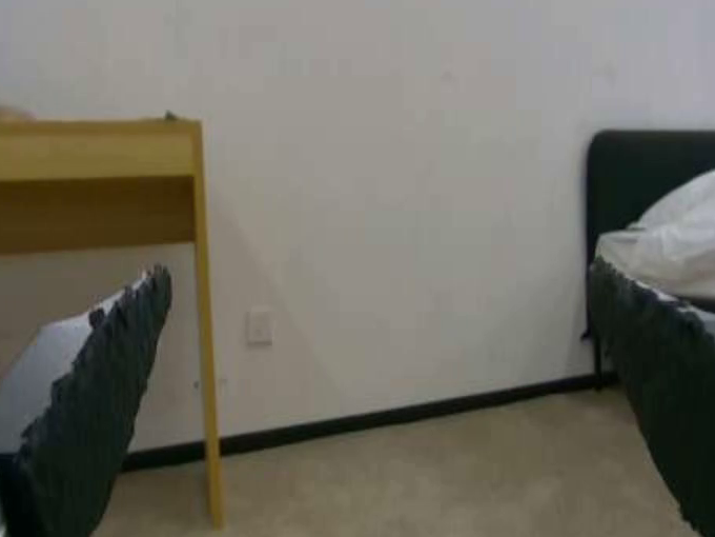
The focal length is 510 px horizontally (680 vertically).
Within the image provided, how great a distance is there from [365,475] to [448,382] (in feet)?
1.83

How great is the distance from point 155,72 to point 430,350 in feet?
3.95

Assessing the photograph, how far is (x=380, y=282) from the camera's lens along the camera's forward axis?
6.214ft

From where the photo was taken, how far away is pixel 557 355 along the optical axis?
6.918 feet

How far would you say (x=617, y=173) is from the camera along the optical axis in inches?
85.10

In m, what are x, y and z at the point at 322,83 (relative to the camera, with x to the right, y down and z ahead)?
(-0.123, -0.487, 1.816)

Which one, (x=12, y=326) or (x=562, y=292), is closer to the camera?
(x=12, y=326)

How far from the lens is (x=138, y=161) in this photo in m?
1.30

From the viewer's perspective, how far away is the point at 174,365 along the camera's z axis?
5.586 ft

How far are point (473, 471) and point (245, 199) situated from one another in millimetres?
985

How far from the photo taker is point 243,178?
1744mm

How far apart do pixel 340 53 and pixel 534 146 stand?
0.83 m

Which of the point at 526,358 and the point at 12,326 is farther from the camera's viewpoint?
the point at 526,358

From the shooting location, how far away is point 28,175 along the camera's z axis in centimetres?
122.2

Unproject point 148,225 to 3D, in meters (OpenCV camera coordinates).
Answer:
(-0.646, -0.100, 1.578)

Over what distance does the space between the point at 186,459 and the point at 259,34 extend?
3.612 ft

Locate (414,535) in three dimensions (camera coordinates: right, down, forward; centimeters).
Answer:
(13.7, 47.6, 121.6)

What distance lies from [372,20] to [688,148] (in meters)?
1.43

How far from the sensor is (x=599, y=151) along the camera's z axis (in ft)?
7.06

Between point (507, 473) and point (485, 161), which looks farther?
point (485, 161)

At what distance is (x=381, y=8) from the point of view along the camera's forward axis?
1.88 meters
